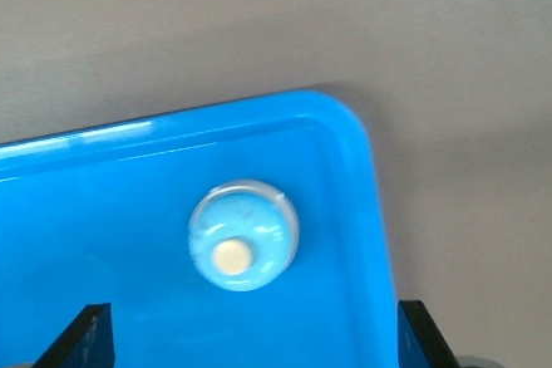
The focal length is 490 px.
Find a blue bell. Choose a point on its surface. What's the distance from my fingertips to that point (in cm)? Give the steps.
Where the fingertips would meet: pixel (254, 310), depth: about 16.4 cm
Blue bell: pixel (242, 235), depth: about 26.3 cm
Forward = object depth - fingertip depth = 26.3 - 16.4 = 9.9 cm
Right of the fingertips: about -1.3 cm
Down from the fingertips: about -0.5 cm
Distance = sqrt(forward^2 + right^2 + down^2) = sqrt(9.9^2 + (-1.3)^2 + (-0.5)^2) = 10.0 cm
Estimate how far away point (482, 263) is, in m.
0.294
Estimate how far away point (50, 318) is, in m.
0.328
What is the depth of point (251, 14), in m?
0.281
